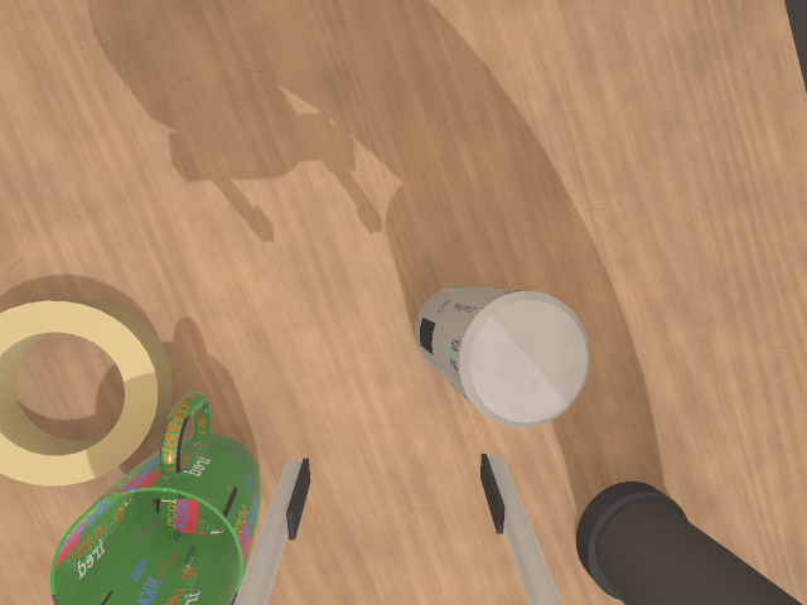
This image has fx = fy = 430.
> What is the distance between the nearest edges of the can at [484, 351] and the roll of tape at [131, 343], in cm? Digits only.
16.9
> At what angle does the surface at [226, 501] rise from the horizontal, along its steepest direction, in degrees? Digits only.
90
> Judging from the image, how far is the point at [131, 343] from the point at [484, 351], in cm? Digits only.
21.6
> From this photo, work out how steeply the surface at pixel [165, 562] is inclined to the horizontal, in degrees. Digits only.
84
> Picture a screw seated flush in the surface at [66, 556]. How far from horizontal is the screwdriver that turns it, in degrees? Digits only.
0
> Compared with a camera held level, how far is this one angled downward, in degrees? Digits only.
80
